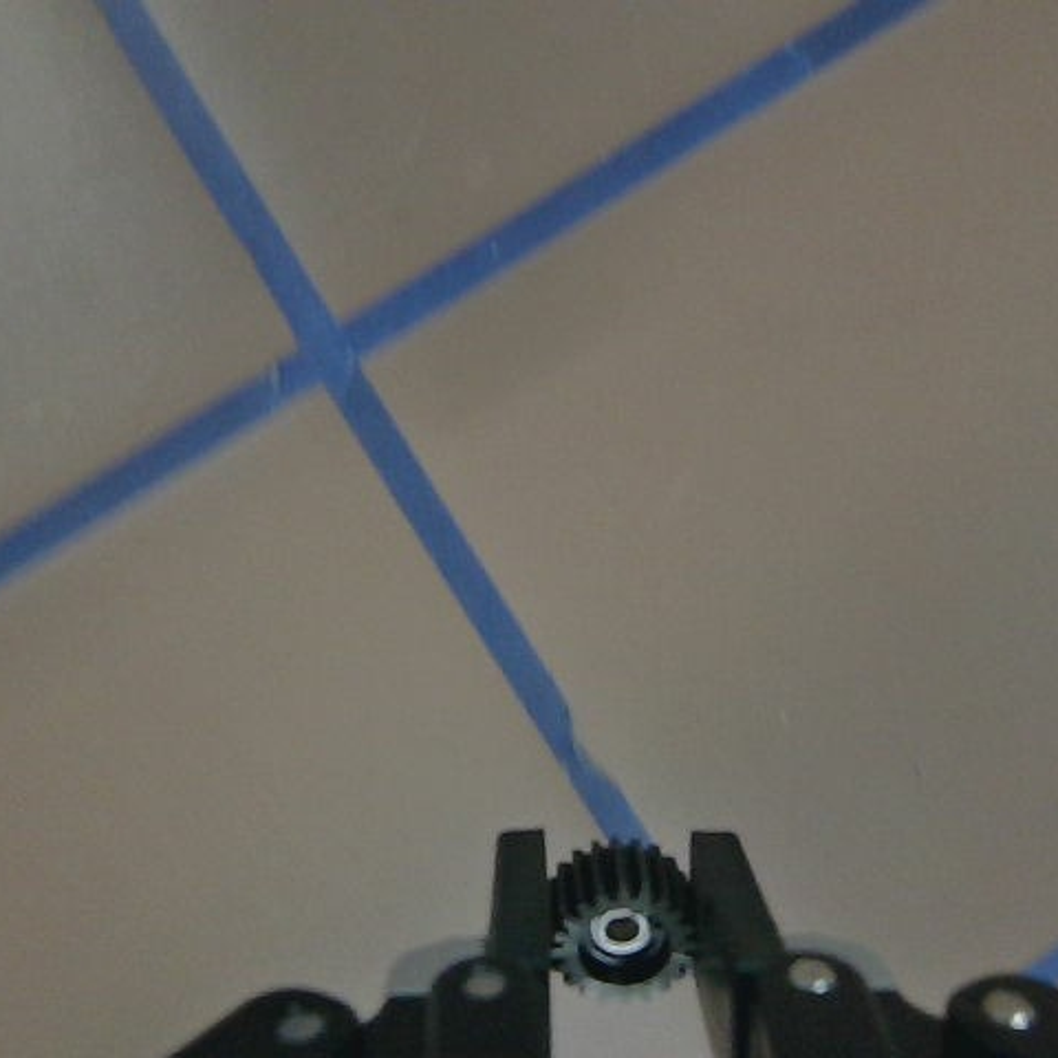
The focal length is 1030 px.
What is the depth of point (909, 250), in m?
0.263
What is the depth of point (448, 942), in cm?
25.5
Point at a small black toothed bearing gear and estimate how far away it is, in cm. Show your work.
Position in the image: (622, 935)
Endpoints: (620, 844), (625, 996)
Span in the image = sqrt((625 - 620)^2 + (996 - 844)^2) = 152 px
True span ≈ 2.1 cm
Distance from the camera = focal length * true span / span in the image = 1030 * 2.1 / 152 = 14.2 cm
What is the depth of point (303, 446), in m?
0.253
